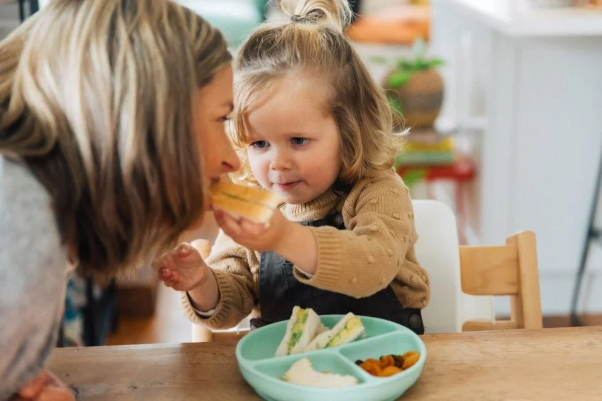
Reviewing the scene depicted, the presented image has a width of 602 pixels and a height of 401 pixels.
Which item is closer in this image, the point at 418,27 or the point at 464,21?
the point at 464,21

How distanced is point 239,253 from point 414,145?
1728mm

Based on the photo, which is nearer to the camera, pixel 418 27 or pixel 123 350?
pixel 123 350

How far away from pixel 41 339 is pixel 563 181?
7.46 ft

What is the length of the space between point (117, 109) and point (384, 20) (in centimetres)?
427

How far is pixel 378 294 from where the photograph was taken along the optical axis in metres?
1.26

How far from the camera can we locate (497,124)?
2701 mm

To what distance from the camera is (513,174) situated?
2725 millimetres

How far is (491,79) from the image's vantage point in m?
2.72

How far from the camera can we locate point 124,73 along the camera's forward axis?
795 mm

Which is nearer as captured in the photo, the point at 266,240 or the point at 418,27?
the point at 266,240

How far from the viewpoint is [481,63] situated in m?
2.97

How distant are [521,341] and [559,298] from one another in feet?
6.37

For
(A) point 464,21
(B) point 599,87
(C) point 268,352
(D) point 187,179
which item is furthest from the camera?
(A) point 464,21

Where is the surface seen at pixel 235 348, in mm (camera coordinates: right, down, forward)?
(-90, 204, 1032)

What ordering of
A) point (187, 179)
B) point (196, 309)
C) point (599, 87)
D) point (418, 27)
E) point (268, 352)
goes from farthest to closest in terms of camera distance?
point (418, 27) > point (599, 87) > point (196, 309) > point (268, 352) > point (187, 179)

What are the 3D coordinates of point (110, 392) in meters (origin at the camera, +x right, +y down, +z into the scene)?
(-0.24, 0.24, 0.93)

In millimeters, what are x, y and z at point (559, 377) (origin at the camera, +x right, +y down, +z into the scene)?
(320, 219, 927)

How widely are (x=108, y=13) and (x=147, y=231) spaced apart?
0.82ft

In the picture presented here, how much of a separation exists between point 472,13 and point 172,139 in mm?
2471

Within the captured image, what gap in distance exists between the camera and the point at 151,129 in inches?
31.9

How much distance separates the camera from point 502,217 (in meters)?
2.76

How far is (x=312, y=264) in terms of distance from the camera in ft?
3.27
